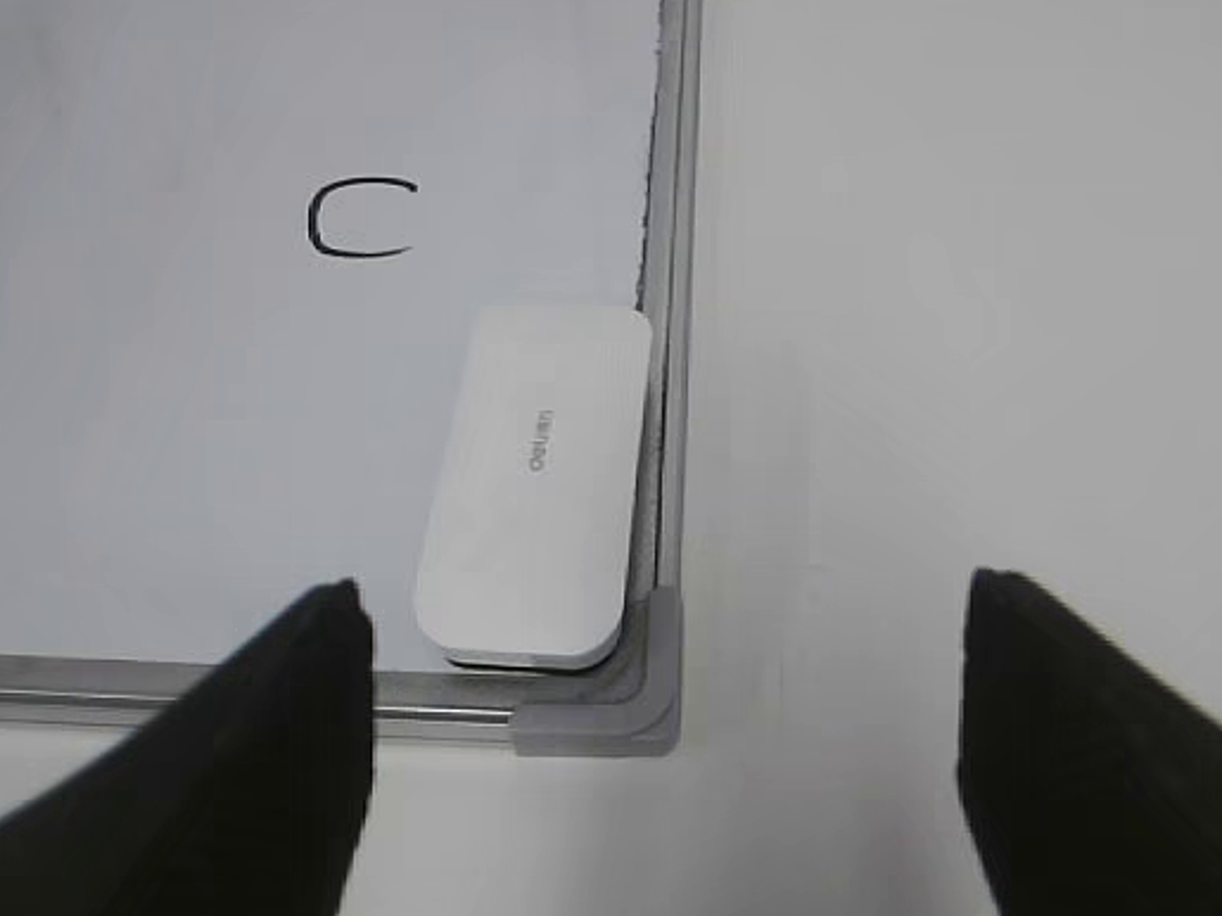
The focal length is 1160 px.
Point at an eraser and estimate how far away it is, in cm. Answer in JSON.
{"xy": [537, 482], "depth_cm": 35.3}
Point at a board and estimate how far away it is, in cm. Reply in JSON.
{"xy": [148, 409], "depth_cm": 40.3}
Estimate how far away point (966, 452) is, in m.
0.401
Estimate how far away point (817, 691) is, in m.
0.348
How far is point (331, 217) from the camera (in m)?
0.461
